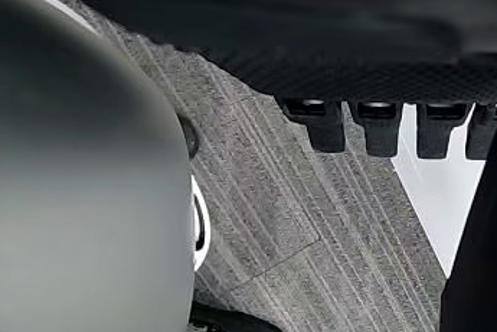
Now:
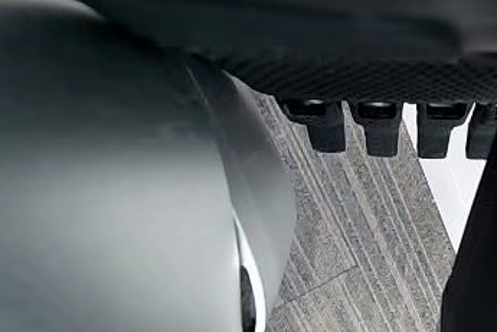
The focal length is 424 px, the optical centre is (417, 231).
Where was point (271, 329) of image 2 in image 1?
[239, 304]
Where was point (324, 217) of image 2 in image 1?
[283, 192]
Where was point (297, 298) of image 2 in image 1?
[263, 273]
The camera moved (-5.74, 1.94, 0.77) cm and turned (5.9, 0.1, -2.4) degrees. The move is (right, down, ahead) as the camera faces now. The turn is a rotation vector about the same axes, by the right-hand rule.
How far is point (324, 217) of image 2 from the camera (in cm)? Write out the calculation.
In image 1: (283, 192)
Lens distortion: small
With the camera's turn undone = (283, 192) rotated by (-5.9, -0.1, 2.4) degrees = (284, 230)
Parallax in x = 284 - 324 = -40 px
Pixels from centre = 284 - 417 = -133 px
Depth = (focal length * move right - pixels from centre * move ahead) / parallax = (424 * (-5.74) - (-133) * 0.77) / (-40) = (-2433.76 - (-102.41)) / (-40) = -2331.35 / (-40) = 58.3 cm
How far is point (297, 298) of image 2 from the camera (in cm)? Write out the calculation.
In image 1: (263, 273)
Lens distortion: small
With the camera's turn undone = (263, 273) rotated by (-5.9, -0.1, 2.4) degrees = (257, 311)
Parallax in x = 257 - 297 = -40 px
Pixels from centre = 257 - 417 = -160 px
Depth = (focal length * move right - pixels from centre * move ahead) / parallax = (424 * (-5.74) - (-160) * 0.77) / (-40) = (-2433.76 - (-123.2)) / (-40) = -2310.56 / (-40) = 57.8 cm
